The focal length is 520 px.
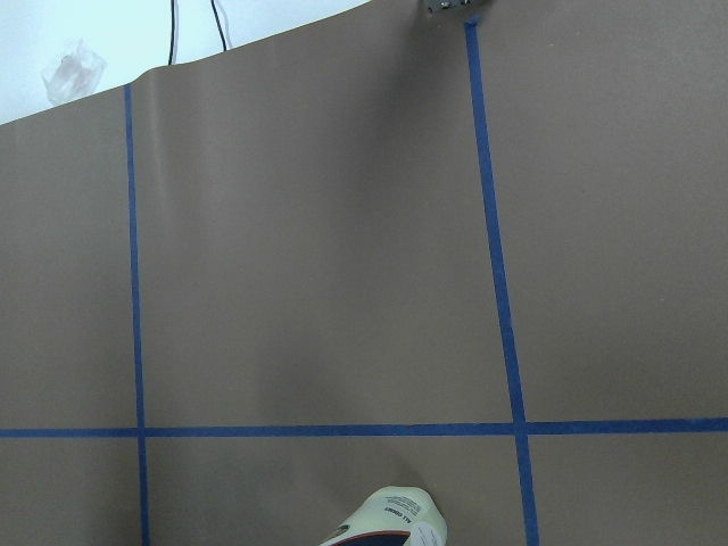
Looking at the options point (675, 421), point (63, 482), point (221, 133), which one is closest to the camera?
point (675, 421)

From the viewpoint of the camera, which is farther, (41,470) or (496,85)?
(41,470)

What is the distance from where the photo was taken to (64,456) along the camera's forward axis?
0.612 metres

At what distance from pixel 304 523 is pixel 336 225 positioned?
0.284 m

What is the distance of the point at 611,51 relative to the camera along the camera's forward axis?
0.423 metres

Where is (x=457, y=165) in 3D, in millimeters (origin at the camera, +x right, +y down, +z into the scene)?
(83, -93, 464)

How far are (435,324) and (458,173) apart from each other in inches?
5.32

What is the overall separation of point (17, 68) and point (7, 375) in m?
0.502

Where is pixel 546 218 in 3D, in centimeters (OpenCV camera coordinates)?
(15.1, -4.3, 43.4)

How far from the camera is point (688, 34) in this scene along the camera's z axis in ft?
1.324

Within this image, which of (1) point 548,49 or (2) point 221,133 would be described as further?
(2) point 221,133

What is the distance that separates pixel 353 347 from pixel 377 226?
4.52 inches

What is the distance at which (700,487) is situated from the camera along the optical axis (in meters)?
0.380

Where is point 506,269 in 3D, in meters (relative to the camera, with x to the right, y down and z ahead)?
(0.120, -0.002, 0.442)

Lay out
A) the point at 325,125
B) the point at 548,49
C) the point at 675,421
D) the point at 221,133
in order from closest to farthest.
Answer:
the point at 675,421, the point at 548,49, the point at 325,125, the point at 221,133

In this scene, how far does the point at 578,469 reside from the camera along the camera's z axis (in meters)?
0.411

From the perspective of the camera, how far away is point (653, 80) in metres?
0.411

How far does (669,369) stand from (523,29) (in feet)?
0.991

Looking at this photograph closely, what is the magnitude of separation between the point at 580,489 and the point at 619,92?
1.037 feet

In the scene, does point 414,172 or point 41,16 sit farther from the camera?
point 41,16

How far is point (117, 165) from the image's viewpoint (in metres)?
0.613

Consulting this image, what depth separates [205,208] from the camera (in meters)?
0.562

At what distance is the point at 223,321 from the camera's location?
0.544m
